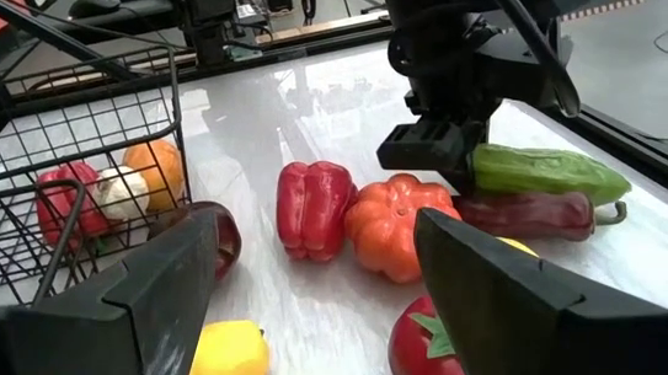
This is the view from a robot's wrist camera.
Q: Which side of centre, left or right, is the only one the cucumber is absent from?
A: left
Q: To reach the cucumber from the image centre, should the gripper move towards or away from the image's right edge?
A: towards
